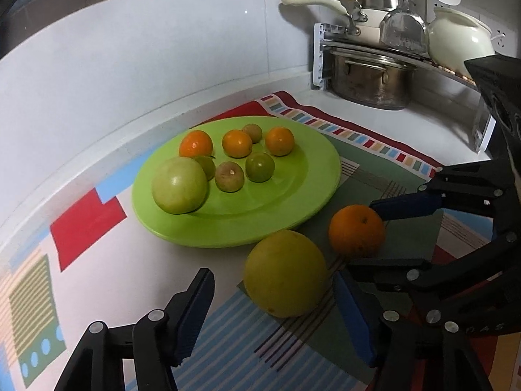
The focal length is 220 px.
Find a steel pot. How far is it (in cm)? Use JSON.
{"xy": [375, 80], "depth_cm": 34.5}
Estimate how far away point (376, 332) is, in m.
0.07
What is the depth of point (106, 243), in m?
0.17
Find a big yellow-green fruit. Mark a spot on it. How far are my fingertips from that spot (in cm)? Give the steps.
Where the fingertips would meet: pixel (272, 272), depth ≈ 13.1 cm
Big yellow-green fruit: pixel (284, 272), depth ≈ 10.8 cm
Ahead = object depth - fingertip depth = 10.8 - 13.1 = -2.3 cm
Right of the fingertips ≈ 0.6 cm
Down from the fingertips ≈ -0.6 cm
Total distance = √(ahead² + right² + down²) = √((-2.3)² + 0.6² + (-0.6)²) = 2.5 cm
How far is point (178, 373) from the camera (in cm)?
10.3
